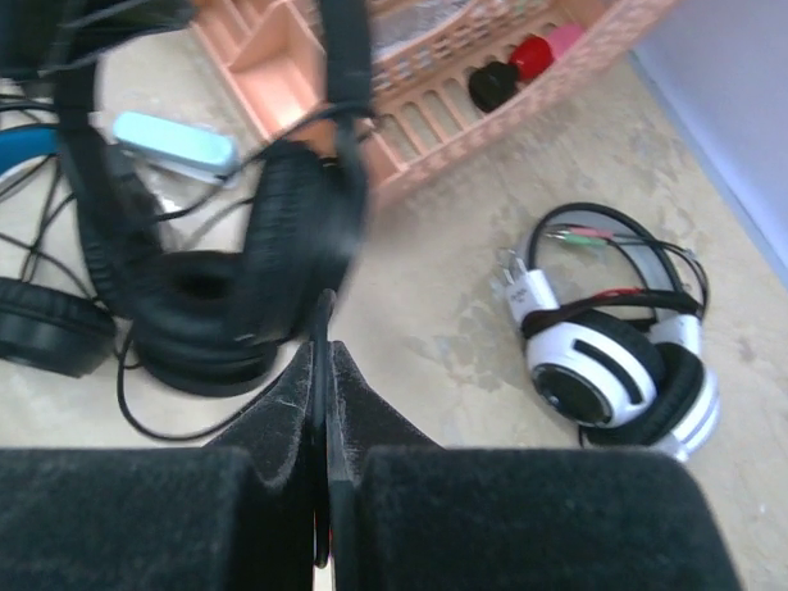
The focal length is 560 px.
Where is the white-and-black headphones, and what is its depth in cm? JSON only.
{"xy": [622, 376], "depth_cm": 39.2}
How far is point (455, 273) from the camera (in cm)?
49.0
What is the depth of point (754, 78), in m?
0.465
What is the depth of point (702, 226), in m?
0.517
